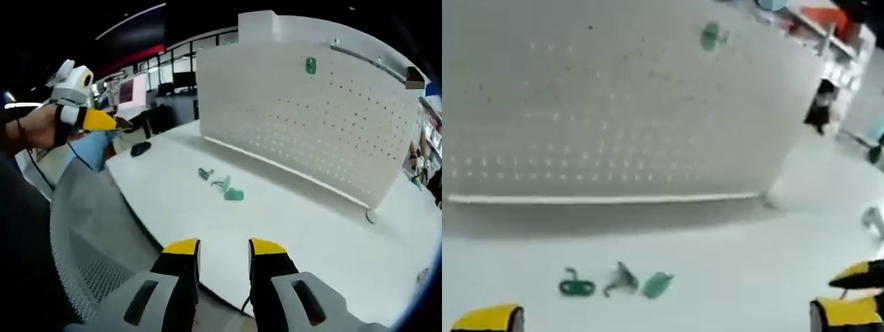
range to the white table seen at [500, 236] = 35.0 cm
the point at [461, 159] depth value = 34.6 cm
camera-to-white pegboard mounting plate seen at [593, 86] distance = 38.1 cm
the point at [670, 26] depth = 37.7 cm
